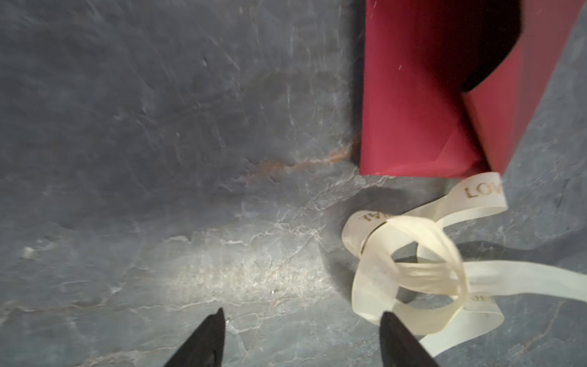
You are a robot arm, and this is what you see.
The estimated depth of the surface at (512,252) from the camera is 23.4 cm.
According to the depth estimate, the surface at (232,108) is 14.5 cm from the camera.
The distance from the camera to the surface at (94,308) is 13.7 cm.
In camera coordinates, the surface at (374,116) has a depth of 15.1 cm.
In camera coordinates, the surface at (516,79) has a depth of 11.8 cm.
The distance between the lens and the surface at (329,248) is 17.5 cm.
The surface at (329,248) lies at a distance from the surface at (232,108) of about 11.0 cm.
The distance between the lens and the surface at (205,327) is 8.1 cm.
